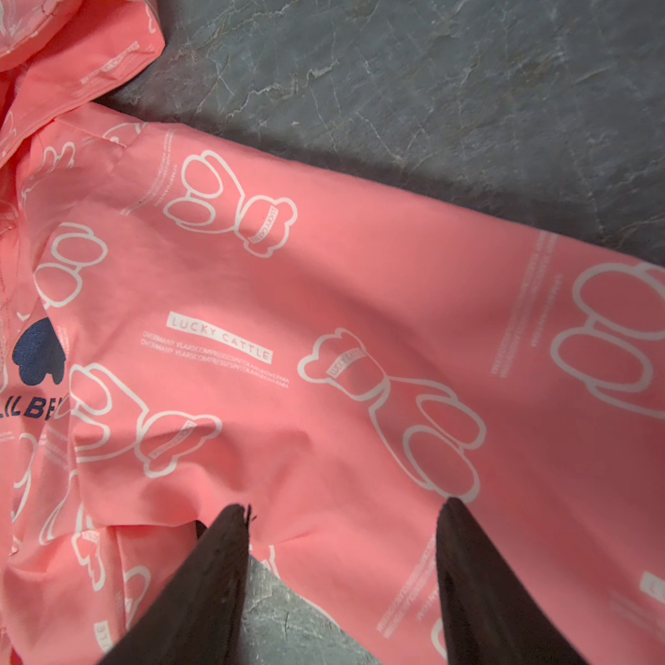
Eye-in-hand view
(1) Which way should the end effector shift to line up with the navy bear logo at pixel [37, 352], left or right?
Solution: Left
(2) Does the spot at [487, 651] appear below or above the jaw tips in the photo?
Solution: Below
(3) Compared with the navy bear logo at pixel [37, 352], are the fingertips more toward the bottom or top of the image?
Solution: Bottom
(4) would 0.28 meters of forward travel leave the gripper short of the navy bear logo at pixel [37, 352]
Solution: No
